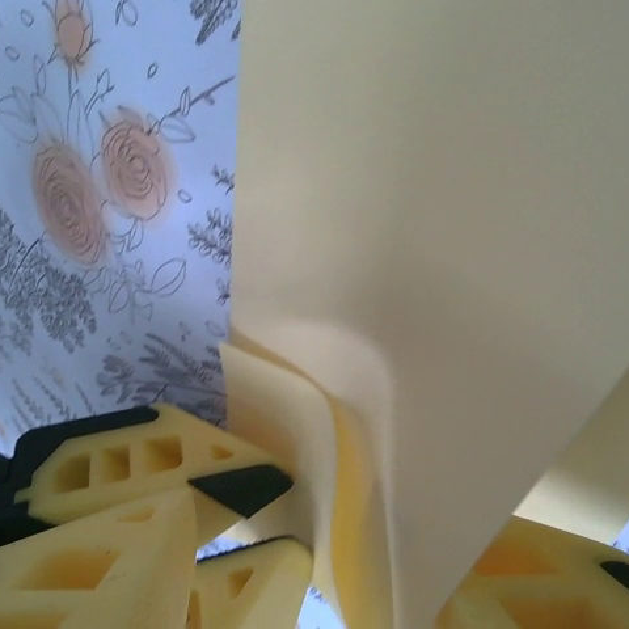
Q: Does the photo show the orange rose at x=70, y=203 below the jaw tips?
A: No.
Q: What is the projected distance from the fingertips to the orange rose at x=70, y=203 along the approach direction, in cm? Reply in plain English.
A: 9.6 centimeters along the approach axis.
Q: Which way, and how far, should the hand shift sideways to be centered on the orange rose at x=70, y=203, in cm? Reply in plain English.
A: It comes to 6.9 centimeters left.
